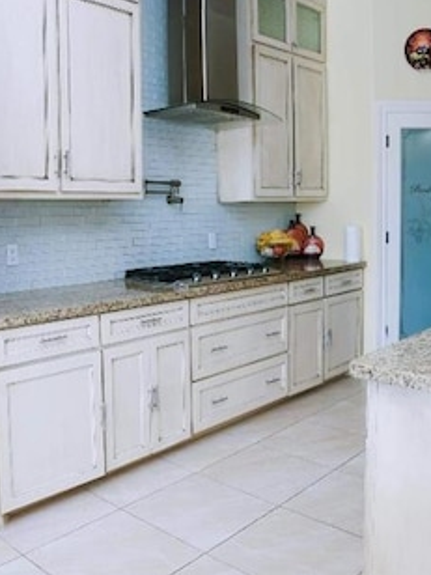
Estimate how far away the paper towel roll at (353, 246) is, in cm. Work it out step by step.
Endpoints: (353, 224), (352, 262)
Actual size ≈ 29.6 cm
Apparent size = √((353 − 352)² + (262 − 224)²) = 38 px
Focal length ≈ 600 px
Distance from the camera = focal length × actual size ÷ apparent size = 600 × 29.6 ÷ 38 = 467.4 cm
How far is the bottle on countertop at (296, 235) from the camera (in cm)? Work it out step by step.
Endpoints: (296, 213), (301, 253)
Actual size ≈ 32.6 cm
Apparent size = √((301 − 296)² + (253 − 213)²) = 40 px
Distance from the camera = focal length × actual size ÷ apparent size = 600 × 32.6 ÷ 40 = 489.0 cm
